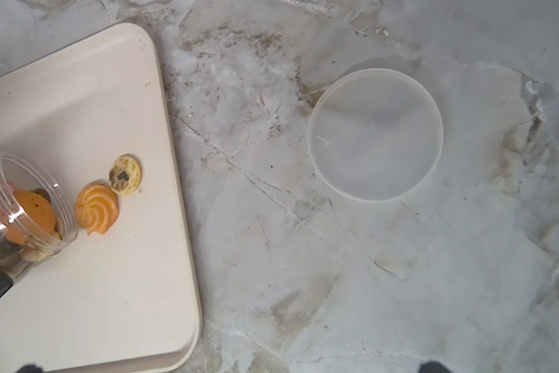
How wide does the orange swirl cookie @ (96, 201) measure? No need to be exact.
roughly 0.04 meters
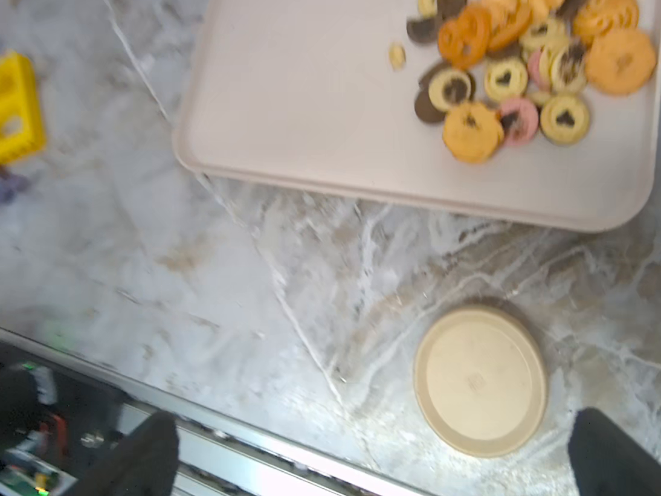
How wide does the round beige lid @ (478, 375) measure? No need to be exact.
roughly 0.08 meters
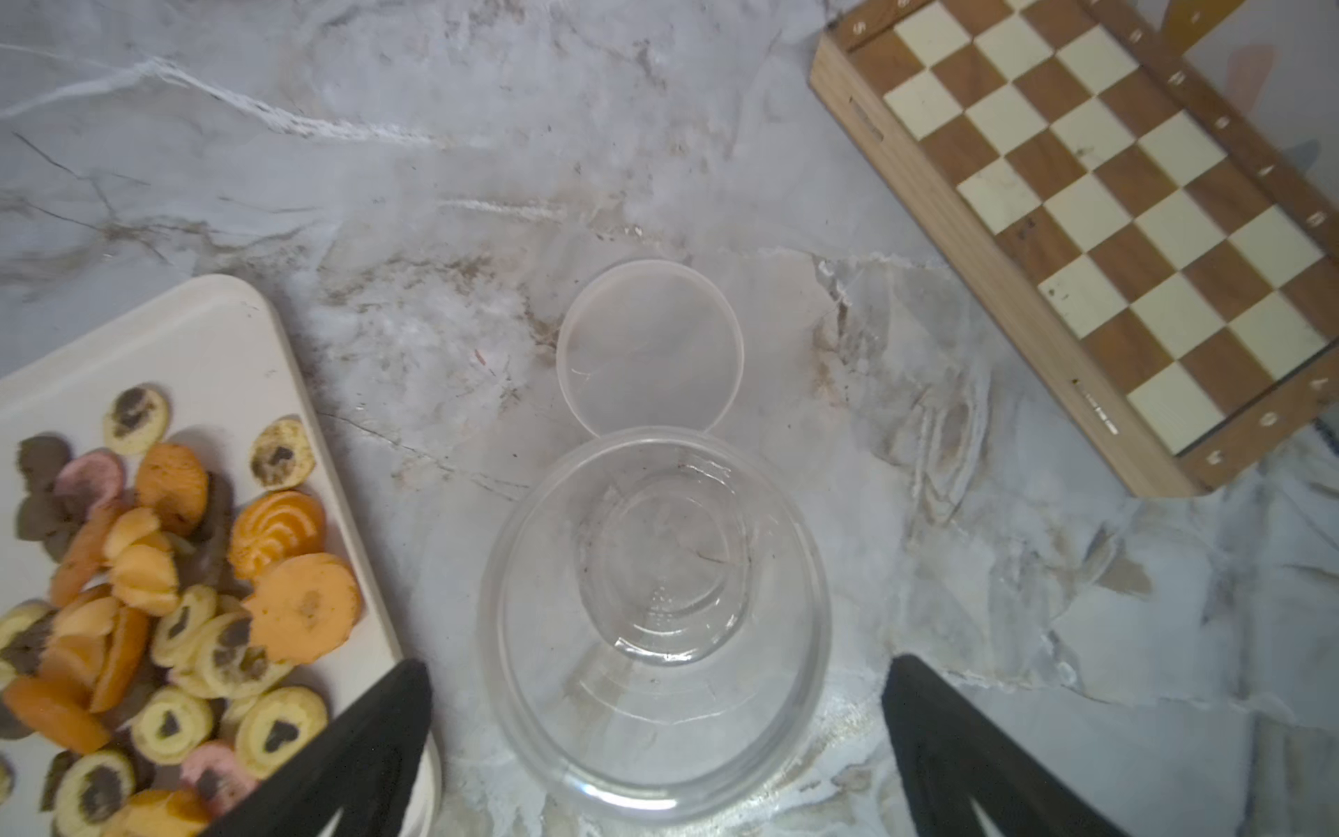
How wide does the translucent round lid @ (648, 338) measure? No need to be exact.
roughly 0.09 meters
